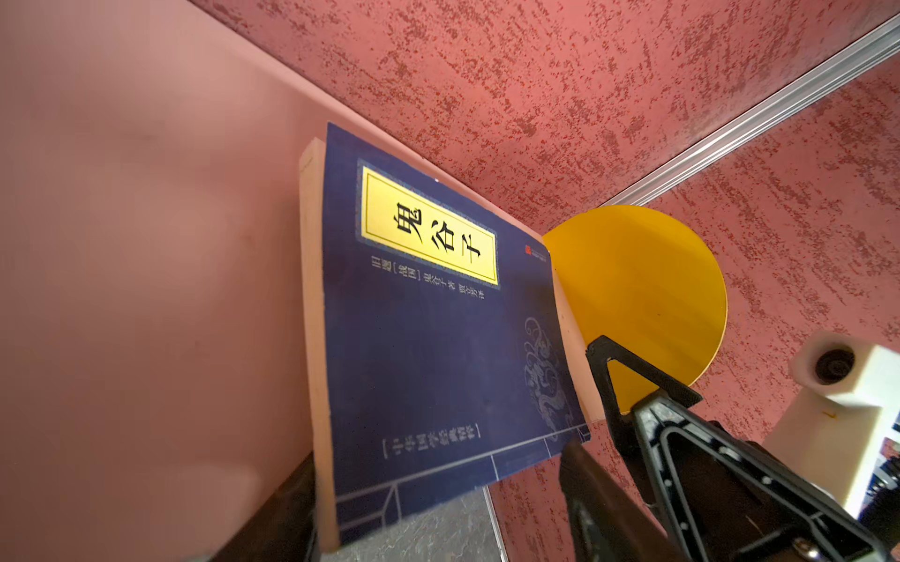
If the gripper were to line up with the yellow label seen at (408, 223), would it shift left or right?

left

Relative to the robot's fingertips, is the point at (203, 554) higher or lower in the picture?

lower

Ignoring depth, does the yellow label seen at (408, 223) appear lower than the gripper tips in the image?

no

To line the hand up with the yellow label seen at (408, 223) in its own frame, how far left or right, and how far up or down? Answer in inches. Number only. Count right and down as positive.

(-0.7, -1.8)

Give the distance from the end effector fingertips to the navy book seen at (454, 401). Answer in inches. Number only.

1.3

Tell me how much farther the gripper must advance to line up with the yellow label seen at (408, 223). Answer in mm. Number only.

74

